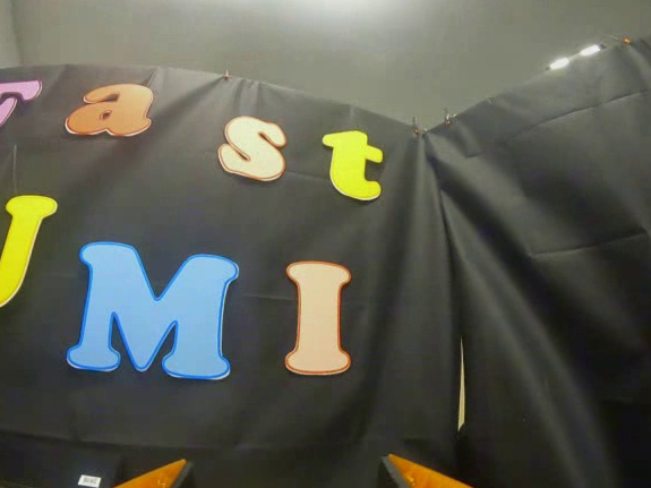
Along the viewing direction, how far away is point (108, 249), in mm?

685 mm or so.

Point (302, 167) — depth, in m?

The depth is 1.011 m.

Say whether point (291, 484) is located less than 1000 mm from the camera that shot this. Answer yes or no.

Yes

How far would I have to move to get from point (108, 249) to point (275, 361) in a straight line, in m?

Estimated: 0.464 m.

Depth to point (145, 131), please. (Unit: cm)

The camera is 83.9 cm from point (145, 131).

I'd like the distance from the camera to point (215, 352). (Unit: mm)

Looks like 697 mm.

